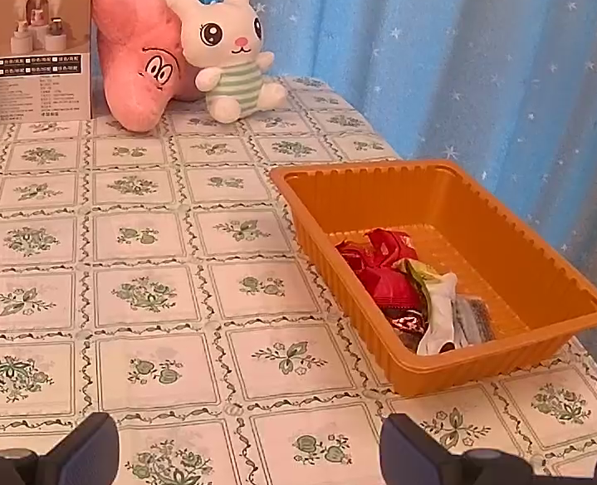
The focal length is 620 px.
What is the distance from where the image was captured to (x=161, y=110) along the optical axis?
30.29 inches

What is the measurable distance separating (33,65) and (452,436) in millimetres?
648

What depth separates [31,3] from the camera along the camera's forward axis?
67.4cm

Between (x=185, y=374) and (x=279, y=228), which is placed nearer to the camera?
(x=185, y=374)

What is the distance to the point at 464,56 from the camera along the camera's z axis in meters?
1.056

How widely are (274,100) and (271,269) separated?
0.343 m

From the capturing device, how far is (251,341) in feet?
1.556

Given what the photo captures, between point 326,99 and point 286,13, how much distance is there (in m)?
0.167

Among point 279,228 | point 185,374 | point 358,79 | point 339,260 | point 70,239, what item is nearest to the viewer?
point 185,374

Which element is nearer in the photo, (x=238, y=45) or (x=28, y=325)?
(x=28, y=325)

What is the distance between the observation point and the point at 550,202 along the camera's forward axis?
1278mm

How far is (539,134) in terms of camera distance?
1.167 metres

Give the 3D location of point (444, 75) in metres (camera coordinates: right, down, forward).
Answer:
(0.270, -0.306, 1.092)

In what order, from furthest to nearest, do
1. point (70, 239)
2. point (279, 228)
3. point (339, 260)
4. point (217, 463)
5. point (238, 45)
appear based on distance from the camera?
1. point (238, 45)
2. point (279, 228)
3. point (70, 239)
4. point (339, 260)
5. point (217, 463)

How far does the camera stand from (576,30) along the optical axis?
104.4cm

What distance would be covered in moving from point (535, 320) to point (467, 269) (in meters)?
0.097

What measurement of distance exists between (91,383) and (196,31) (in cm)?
49.8

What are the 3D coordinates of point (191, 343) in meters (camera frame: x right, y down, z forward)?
(-0.081, 0.076, 0.462)

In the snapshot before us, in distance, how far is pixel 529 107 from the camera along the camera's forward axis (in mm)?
1121

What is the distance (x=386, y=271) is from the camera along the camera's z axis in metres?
0.510

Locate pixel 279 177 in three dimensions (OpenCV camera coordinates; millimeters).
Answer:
(-17, -60, 566)

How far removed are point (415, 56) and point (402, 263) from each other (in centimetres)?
64.4

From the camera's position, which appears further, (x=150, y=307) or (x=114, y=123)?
(x=114, y=123)
